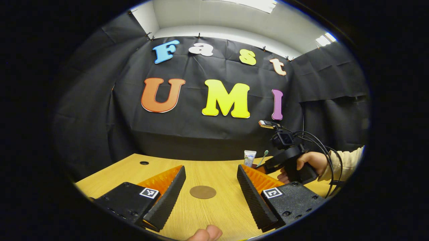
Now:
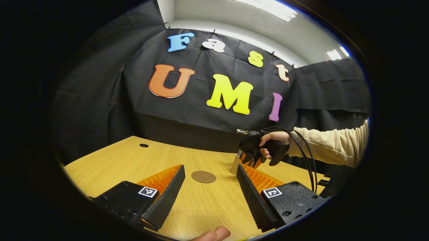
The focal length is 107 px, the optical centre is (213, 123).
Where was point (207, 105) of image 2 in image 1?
[203, 114]
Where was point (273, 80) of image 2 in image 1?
[270, 76]
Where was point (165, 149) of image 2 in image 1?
[165, 165]
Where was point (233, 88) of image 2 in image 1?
[228, 92]
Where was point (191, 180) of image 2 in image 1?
[191, 196]
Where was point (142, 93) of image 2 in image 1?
[136, 110]
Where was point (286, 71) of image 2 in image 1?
[281, 64]
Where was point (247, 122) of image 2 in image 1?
[249, 126]
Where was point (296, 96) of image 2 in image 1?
[297, 89]
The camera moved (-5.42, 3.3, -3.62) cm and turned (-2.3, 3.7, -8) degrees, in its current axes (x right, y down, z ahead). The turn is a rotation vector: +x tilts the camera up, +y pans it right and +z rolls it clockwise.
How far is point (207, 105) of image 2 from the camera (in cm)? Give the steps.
Match in image 1: (203, 114)
Lens distortion: small
Without the rotation = (203, 114) rotated by (2.3, -3.7, 8) degrees = (198, 108)
Disparity in x = 198 - 207 = -9 px, too small to triangulate
Estimated depth ≈ 69.3 cm
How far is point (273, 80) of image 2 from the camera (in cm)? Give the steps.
Match in image 1: (270, 76)
Lens distortion: too large to triangulate
Estimated depth ≈ 85.6 cm
